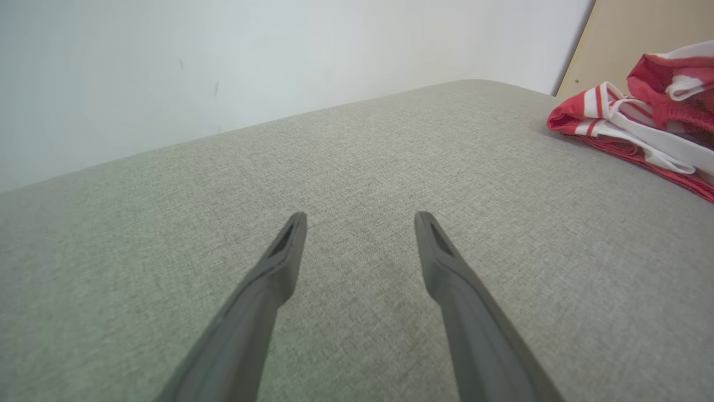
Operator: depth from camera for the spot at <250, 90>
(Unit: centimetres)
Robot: About 39.3 centimetres from the camera.
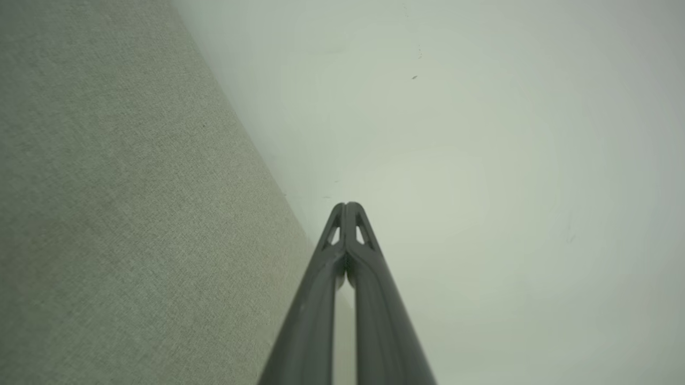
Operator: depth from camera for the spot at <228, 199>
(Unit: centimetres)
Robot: About 31.7 centimetres from the camera.
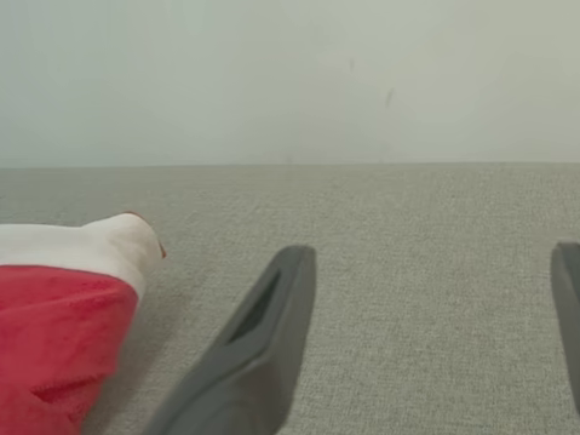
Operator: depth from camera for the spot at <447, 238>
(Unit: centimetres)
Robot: About 32.5 centimetres from the camera.
